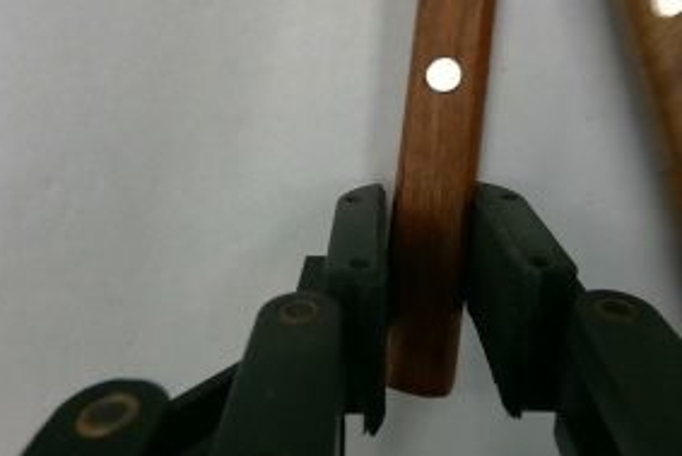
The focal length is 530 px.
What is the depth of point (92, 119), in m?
0.109
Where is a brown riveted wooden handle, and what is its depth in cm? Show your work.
Position in the image: (437, 165)
Endpoints: (402, 142), (477, 150)
Size in pixels = √((477 − 402)² + (150 − 142)²) = 75 px
True size ≈ 1.3 cm
Depth = focal length × true size / size in pixels = 530 × 1.3 / 75 = 9.2 cm
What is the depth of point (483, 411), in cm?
11.1
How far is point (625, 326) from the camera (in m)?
0.063
